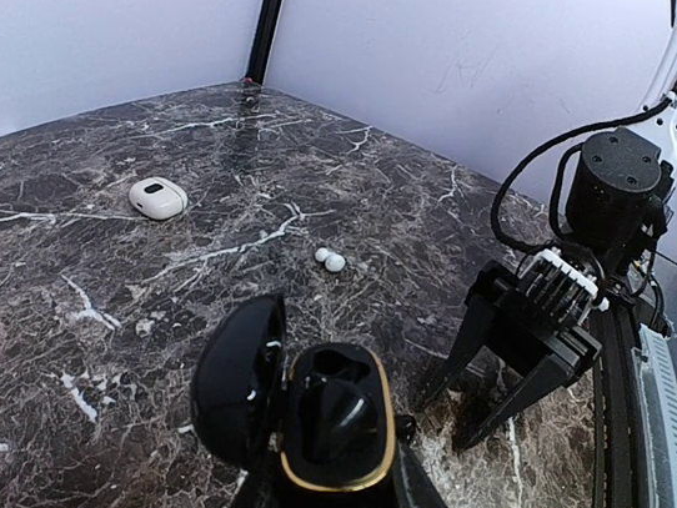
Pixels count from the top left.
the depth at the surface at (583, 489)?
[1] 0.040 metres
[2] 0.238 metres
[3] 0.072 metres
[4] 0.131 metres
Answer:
2
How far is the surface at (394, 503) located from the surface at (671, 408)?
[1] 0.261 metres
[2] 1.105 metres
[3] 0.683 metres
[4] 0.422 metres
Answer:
4
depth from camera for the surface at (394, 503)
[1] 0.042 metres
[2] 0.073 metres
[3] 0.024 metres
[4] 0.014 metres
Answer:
2
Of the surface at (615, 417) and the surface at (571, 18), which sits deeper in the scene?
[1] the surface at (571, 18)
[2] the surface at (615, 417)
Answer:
1
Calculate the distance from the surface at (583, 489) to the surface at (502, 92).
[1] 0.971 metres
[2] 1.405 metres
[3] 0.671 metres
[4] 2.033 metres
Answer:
3
